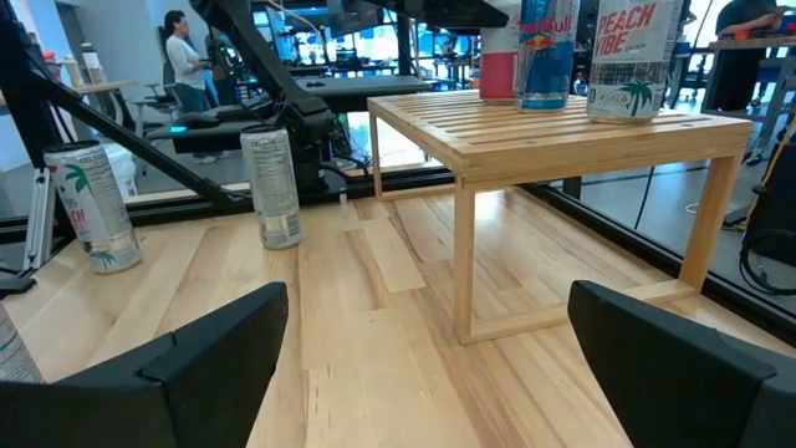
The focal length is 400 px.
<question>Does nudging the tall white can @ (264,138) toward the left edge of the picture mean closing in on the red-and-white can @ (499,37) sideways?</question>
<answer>no</answer>
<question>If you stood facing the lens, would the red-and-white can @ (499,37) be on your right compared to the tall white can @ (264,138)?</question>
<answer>no</answer>
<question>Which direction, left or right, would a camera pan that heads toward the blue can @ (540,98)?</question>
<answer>right</answer>
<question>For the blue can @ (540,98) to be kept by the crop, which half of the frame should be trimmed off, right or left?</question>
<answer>left</answer>
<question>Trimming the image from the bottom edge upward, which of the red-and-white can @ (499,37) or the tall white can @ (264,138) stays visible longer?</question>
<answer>the red-and-white can</answer>
